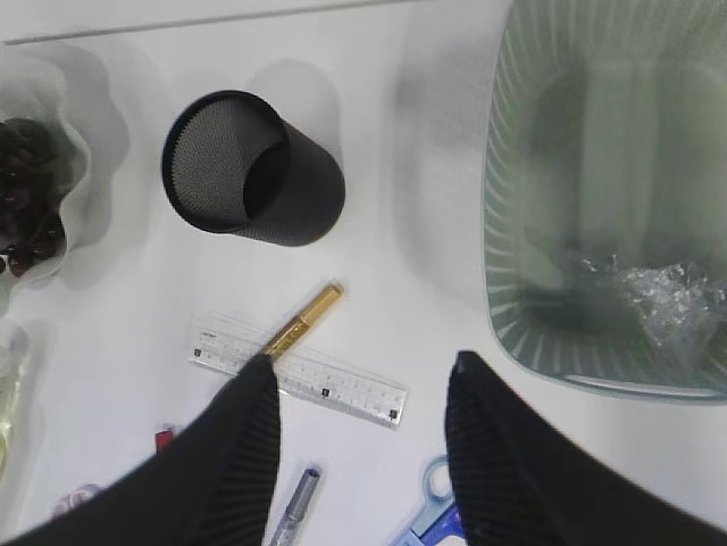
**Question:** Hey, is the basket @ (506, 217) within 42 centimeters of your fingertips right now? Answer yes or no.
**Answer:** yes

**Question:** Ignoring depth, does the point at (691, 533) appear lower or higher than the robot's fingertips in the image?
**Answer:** lower

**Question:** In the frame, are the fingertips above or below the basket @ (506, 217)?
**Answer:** below

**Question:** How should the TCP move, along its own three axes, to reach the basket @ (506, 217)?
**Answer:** right by 9.4 centimeters; down by 5.1 centimeters; forward by 22.2 centimeters

